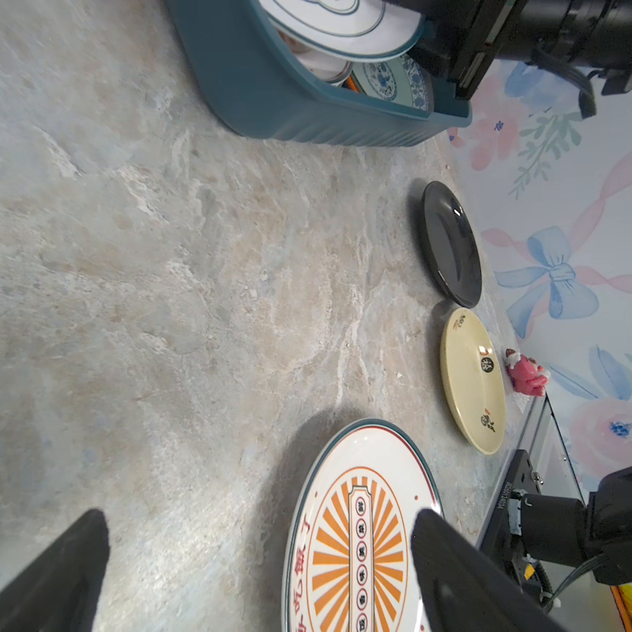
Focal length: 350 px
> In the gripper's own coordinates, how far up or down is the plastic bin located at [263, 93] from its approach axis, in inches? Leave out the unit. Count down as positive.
-4.2
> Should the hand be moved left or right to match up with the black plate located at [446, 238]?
right
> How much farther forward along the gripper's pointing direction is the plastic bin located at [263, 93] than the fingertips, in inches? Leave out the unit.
6.7
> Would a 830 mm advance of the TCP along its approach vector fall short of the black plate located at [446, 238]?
No.
